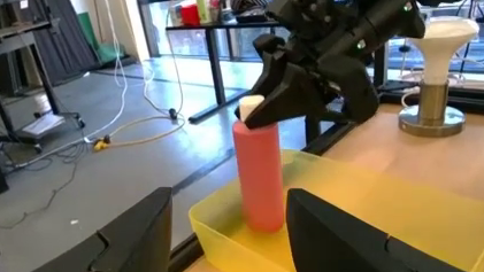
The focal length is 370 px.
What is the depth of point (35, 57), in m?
3.197
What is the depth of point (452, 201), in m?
0.365
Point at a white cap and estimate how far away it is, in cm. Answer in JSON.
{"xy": [251, 101], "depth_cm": 39.7}
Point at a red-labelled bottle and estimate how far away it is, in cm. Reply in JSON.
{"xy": [255, 141], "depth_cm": 38.8}
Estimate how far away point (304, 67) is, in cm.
37.9
